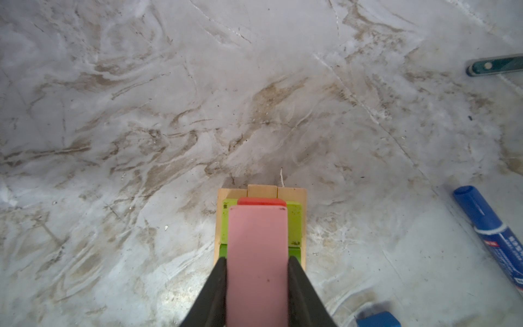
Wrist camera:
Is the pink block @ (x=257, y=302) less than 1 inch from the gripper's fingertips? True or false?
Answer: true
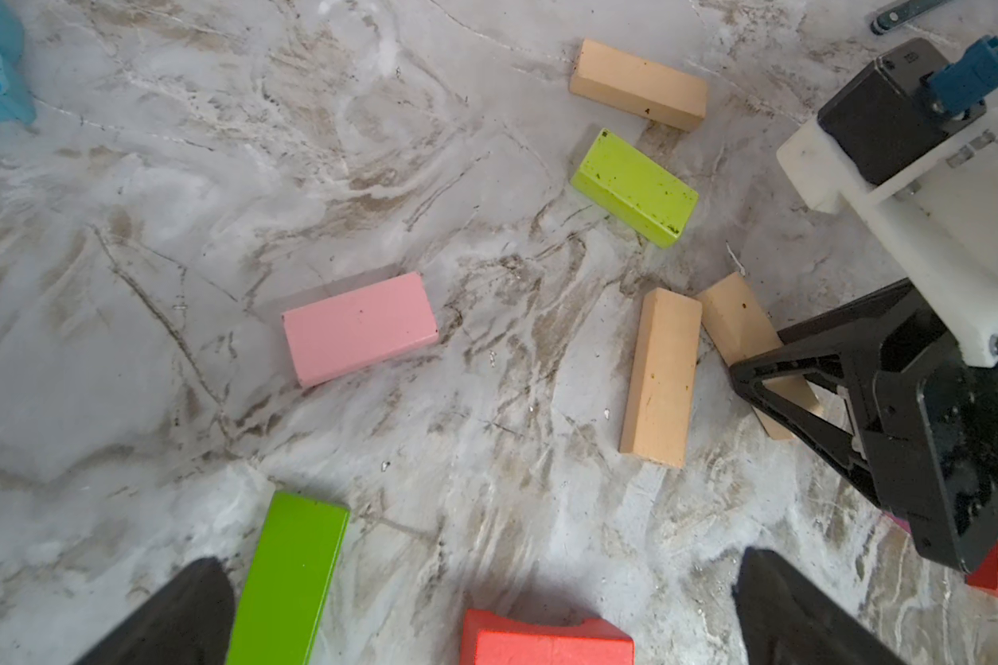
Is the tan block @ (x=616, y=78) less than 6 inches from the gripper's fingertips? True or false?
Answer: false
